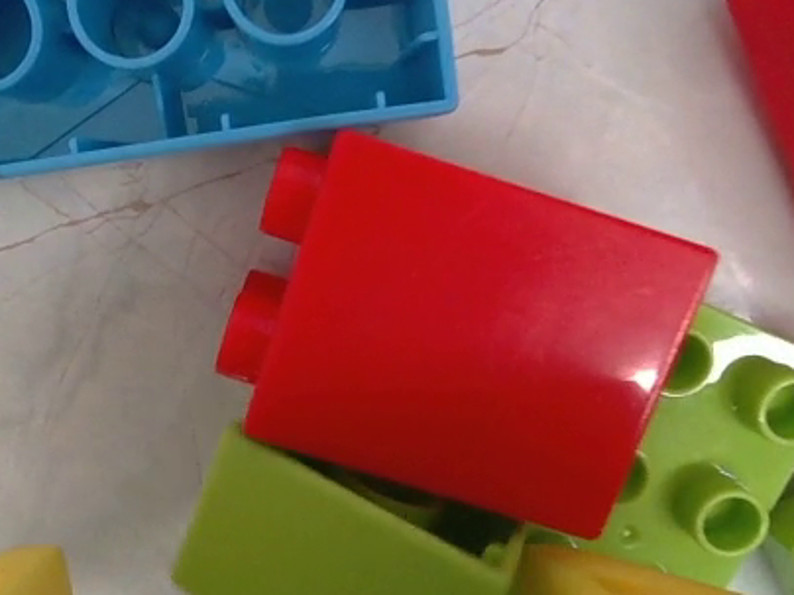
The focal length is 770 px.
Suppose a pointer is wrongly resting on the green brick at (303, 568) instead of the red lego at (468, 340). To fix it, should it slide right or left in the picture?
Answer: right
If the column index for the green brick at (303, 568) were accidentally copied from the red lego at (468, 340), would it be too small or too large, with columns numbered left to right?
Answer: too large
